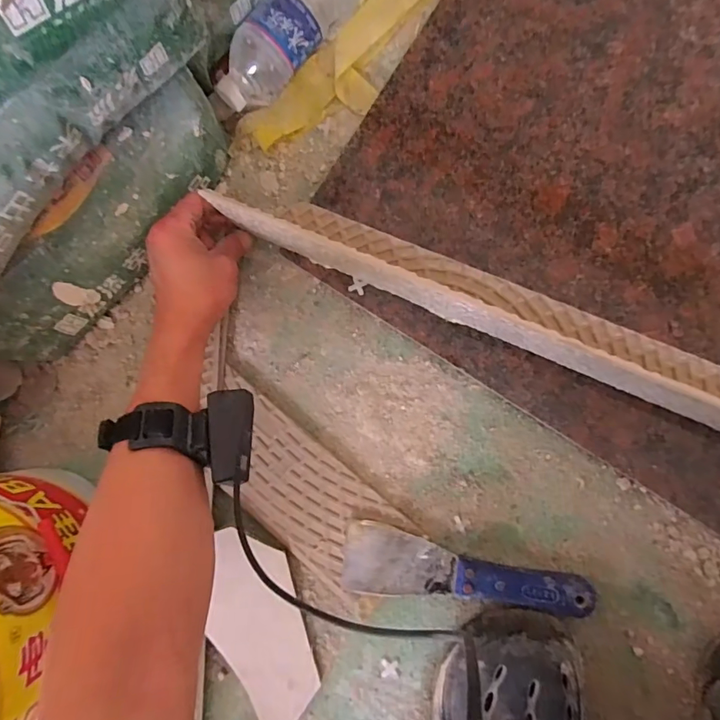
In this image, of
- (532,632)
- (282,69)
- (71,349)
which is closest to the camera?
(532,632)

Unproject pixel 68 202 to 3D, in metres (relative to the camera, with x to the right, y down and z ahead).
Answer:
(-0.268, -0.146, 0.417)

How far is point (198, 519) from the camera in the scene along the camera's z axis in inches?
13.13

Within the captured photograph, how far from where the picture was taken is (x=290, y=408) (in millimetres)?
478

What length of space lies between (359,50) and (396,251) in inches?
8.67

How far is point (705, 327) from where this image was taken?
418 mm

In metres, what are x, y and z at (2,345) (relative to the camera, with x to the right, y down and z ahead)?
(-0.345, -0.015, 0.442)

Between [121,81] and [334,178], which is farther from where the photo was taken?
[334,178]

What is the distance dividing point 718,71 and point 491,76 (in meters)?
0.203

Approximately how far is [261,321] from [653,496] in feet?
1.313

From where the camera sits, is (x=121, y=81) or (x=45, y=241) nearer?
(x=121, y=81)

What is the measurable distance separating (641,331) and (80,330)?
54.9cm

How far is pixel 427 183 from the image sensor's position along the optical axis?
0.451 meters

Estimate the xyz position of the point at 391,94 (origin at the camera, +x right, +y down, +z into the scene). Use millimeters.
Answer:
(31, -266, 454)

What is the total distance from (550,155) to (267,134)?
281 mm

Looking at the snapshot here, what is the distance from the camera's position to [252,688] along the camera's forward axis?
1.480 ft

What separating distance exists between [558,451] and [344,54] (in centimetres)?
44.8

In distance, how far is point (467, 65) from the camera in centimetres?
44.8

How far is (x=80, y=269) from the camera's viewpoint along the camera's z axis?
42.8 cm

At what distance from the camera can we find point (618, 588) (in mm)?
430

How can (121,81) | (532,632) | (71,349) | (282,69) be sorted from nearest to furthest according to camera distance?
(121,81)
(532,632)
(282,69)
(71,349)

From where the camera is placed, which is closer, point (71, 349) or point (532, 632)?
point (532, 632)

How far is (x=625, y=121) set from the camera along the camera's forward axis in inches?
16.95
